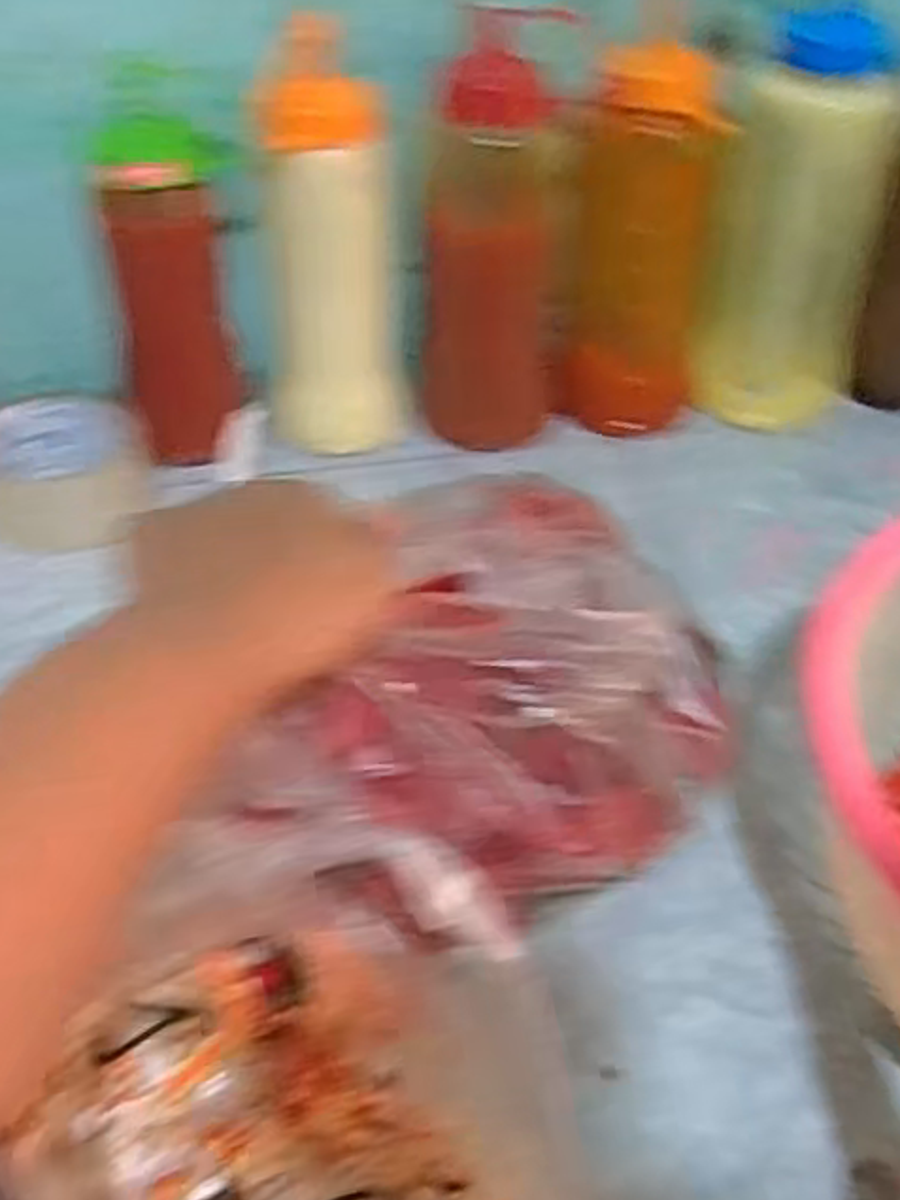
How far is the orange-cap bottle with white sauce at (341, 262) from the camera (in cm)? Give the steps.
Edges: (316, 12), (344, 455)
True size ≈ 23.8 cm
Apparent size = √((344 - 316)² + (455 - 12)²) = 444 px
Focal length ≈ 1150 px
Distance = focal length × true size / apparent size = 1150 × 23.8 / 444 = 61.6 cm
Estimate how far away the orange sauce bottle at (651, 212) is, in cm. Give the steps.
Edges: (666, 38), (613, 436)
True size ≈ 23.0 cm
Apparent size = √((666 - 613)² + (436 - 38)²) = 402 px
Distance = focal length × true size / apparent size = 1150 × 23.0 / 402 = 65.8 cm
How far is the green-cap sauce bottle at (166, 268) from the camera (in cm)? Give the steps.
Edges: (146, 64), (186, 469)
True size ≈ 21.5 cm
Apparent size = √((186 - 146)² + (469 - 64)²) = 407 px
Distance = focal length × true size / apparent size = 1150 × 21.5 / 407 = 60.7 cm
